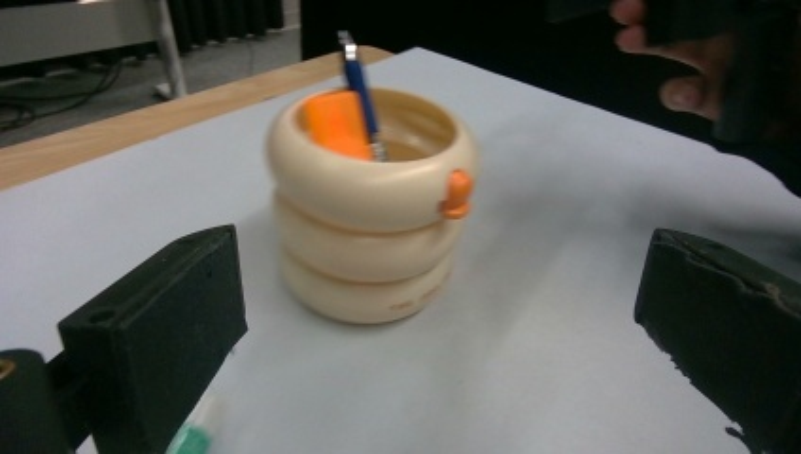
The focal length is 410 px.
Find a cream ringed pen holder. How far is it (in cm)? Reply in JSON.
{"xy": [369, 214], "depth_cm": 17.2}
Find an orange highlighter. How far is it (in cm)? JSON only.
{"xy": [331, 108], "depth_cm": 20.7}
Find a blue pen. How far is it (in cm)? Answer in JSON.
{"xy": [354, 74], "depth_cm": 21.2}
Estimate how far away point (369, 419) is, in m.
0.187
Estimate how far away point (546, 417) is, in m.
0.197
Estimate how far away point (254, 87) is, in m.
0.486
